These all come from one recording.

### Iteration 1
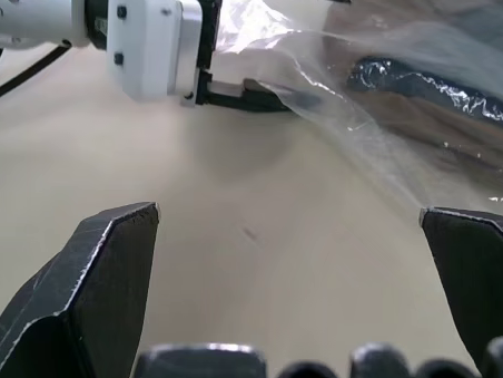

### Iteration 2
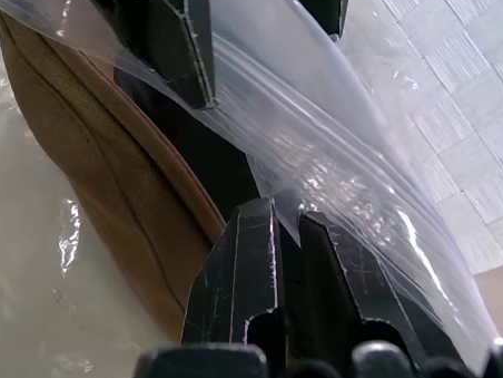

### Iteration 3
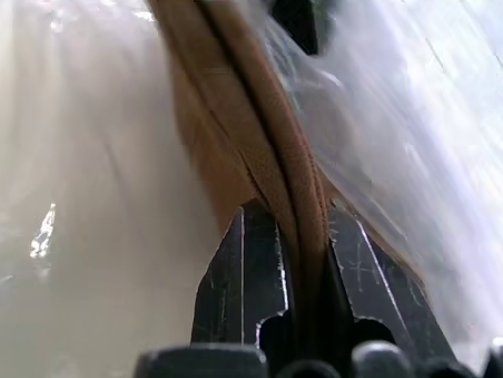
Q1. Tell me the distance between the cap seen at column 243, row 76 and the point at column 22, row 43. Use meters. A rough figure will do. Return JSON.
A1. {"value_m": 0.14}

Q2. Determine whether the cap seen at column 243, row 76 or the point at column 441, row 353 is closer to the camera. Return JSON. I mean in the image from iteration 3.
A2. {"value": "point at column 441, row 353"}

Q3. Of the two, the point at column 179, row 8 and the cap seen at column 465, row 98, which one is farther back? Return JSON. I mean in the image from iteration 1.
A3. {"value": "cap seen at column 465, row 98"}

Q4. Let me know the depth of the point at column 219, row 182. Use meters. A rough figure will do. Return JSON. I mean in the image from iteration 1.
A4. {"value_m": 0.23}

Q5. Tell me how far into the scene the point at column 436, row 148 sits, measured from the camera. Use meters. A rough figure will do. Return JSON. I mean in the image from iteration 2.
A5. {"value_m": 0.31}

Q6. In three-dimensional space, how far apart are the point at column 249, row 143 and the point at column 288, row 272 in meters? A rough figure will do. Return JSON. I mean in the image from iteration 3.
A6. {"value_m": 0.03}

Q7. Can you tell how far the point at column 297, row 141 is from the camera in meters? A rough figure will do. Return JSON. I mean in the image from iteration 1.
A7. {"value_m": 0.25}

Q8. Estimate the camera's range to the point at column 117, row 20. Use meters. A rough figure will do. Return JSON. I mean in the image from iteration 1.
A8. {"value_m": 0.19}

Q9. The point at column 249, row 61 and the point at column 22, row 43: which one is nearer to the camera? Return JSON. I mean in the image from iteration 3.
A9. {"value": "point at column 249, row 61"}

